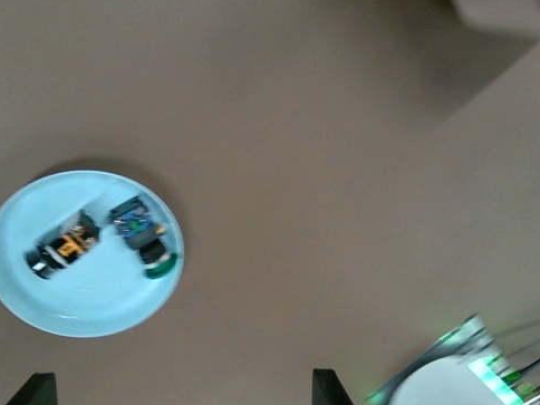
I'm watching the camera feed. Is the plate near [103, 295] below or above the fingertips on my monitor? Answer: above
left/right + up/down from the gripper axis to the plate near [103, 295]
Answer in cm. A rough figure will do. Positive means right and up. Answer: -11, -5
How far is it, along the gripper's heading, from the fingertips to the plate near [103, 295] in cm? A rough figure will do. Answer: 30
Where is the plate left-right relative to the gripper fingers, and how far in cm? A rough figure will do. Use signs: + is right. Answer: -11
